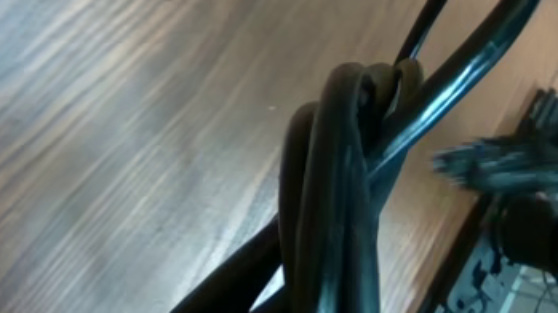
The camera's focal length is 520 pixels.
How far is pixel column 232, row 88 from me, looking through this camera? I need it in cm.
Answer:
36.8
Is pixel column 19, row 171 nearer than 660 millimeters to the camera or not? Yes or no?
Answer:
yes
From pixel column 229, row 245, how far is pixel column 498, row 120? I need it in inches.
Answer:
11.6
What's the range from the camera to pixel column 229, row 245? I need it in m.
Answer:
0.377
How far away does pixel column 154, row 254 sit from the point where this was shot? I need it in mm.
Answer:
353
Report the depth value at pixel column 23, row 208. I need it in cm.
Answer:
31.6
